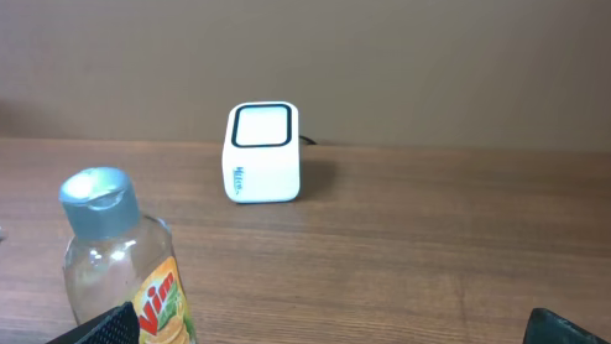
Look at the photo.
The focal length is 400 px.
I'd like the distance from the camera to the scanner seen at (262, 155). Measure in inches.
18.6 inches
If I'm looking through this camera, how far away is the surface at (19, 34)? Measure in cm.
64.0 centimeters
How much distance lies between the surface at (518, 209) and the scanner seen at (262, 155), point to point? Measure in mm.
301 millimeters
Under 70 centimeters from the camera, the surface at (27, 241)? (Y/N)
Y
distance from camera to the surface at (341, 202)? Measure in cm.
48.0 centimeters
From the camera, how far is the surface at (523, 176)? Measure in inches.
20.2 inches
